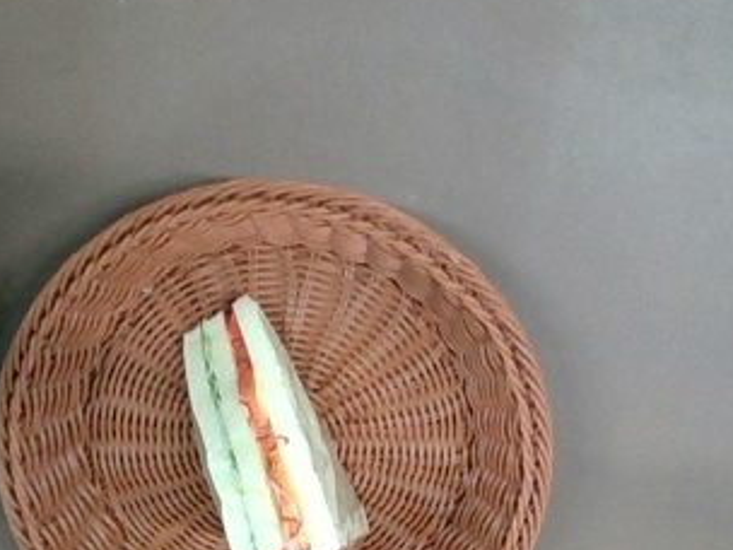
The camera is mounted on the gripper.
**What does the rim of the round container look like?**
The rim has a twisted, rope-like braided pattern.

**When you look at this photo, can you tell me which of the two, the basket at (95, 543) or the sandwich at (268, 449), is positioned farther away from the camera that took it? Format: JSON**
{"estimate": "basket"}

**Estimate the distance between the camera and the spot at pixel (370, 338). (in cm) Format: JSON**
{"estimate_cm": 51}

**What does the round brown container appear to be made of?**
Woven wicker or rattan

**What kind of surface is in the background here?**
A plain grey surface

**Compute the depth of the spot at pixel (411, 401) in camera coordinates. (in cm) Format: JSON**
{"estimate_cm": 52}

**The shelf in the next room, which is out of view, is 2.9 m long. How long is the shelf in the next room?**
The shelf in the next room is 2.9 m long.

